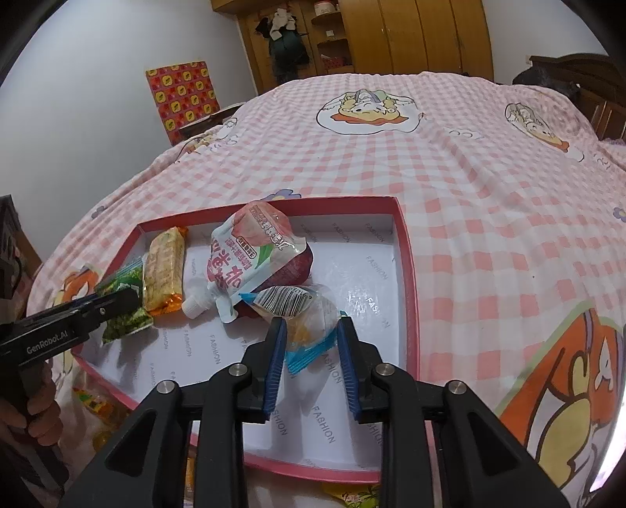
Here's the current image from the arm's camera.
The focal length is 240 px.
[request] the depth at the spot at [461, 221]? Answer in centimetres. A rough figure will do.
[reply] 17 centimetres
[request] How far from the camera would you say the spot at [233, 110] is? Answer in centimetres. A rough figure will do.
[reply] 184 centimetres
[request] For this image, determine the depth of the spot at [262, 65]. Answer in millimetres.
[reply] 2455 millimetres
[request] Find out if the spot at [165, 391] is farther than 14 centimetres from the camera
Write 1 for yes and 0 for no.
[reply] 0
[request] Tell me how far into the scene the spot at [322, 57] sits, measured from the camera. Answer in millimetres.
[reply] 2179 millimetres
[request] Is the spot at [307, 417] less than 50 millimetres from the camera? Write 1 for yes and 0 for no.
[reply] 0
